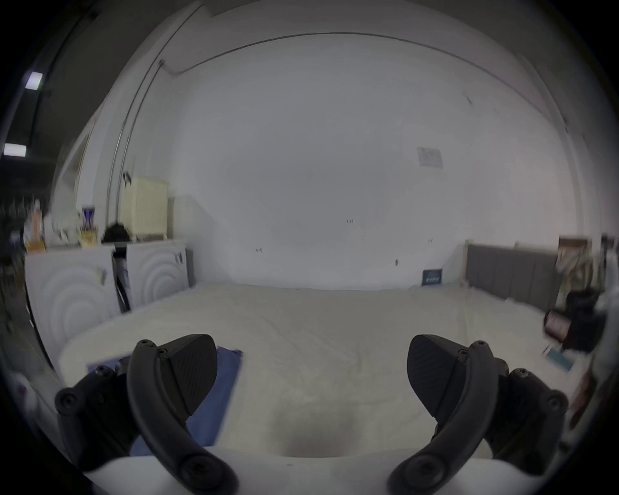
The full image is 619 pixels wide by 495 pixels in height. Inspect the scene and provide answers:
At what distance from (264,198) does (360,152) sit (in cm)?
78.0

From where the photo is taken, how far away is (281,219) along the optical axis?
1.28 meters

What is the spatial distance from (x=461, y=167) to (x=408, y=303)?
4.040 feet

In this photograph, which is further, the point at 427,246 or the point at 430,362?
the point at 427,246

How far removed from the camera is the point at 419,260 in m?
1.19

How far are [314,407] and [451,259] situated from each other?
1.40m

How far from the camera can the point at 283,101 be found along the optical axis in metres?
1.21

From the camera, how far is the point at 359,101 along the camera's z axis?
114.3 cm

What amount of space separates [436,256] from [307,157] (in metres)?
1.21

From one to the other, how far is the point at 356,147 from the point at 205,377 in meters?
1.43

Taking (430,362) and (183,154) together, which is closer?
(430,362)

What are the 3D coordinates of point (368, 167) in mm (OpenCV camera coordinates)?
(420, -577, 1187)

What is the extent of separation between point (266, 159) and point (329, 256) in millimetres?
858

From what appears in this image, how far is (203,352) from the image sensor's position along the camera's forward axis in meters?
0.07

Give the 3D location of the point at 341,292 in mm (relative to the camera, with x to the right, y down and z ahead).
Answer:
(195, 272, 1100)

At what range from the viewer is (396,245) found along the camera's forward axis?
1.20m

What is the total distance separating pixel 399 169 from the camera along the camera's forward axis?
1161mm

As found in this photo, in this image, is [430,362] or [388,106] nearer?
[430,362]

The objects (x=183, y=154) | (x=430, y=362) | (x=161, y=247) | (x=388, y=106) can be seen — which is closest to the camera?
(x=430, y=362)

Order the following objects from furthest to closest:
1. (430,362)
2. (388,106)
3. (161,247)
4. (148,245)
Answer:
(388,106), (161,247), (148,245), (430,362)

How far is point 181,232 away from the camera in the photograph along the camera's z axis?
1.39 meters

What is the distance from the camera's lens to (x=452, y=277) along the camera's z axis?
1155 mm

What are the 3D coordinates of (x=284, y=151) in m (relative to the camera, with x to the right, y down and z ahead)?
(-0.190, -0.723, 1.245)
